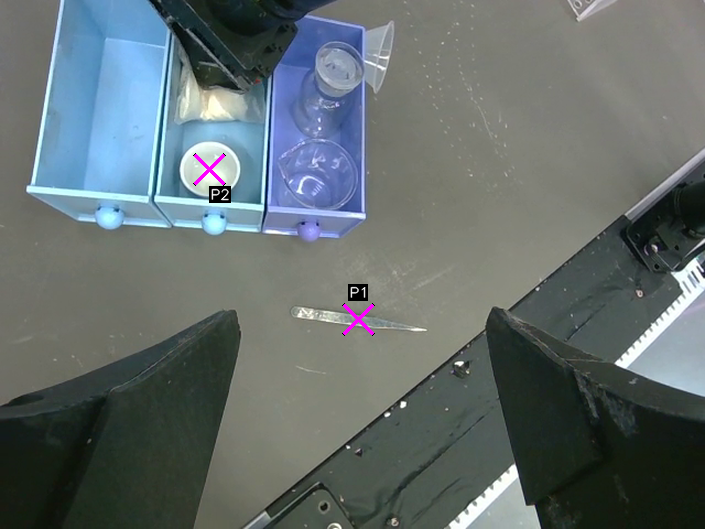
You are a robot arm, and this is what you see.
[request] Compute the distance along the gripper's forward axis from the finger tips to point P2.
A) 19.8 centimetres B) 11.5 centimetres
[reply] A) 19.8 centimetres
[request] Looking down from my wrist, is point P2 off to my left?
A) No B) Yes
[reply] B) Yes
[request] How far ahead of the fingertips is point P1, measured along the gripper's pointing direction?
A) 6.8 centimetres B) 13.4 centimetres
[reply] B) 13.4 centimetres
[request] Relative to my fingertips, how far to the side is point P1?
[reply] Left 0.2 centimetres.
